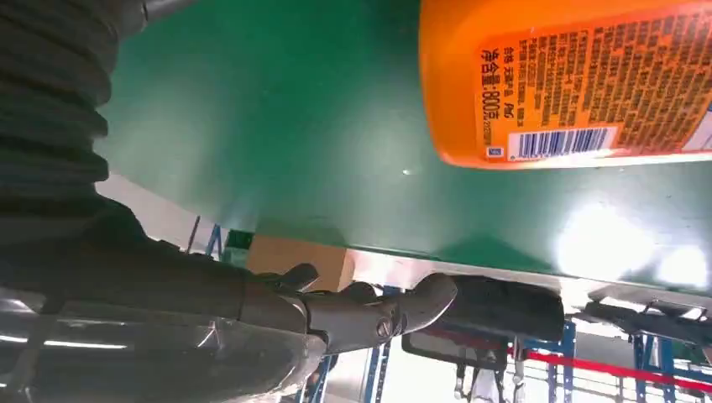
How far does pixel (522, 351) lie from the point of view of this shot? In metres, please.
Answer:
2.210 m
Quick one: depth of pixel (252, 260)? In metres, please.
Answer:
0.744 m
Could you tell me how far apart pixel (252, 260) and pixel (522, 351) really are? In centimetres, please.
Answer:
207.0 cm
